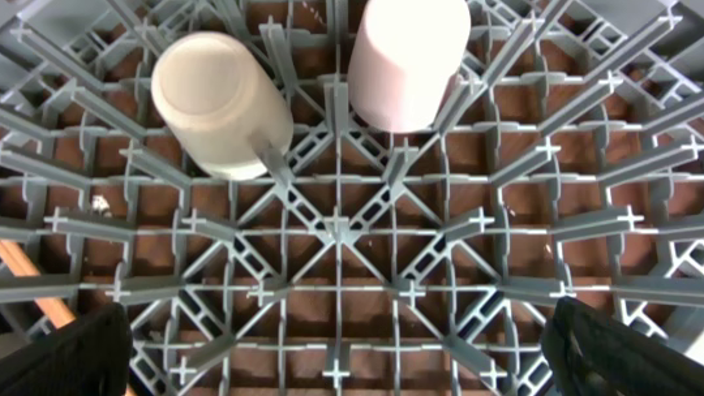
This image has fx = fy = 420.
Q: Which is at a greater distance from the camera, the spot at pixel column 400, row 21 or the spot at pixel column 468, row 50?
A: spot at pixel column 468, row 50
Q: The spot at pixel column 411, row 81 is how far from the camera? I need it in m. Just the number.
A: 0.230
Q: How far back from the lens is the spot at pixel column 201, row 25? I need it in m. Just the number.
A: 0.326
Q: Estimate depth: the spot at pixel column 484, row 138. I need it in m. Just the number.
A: 0.317
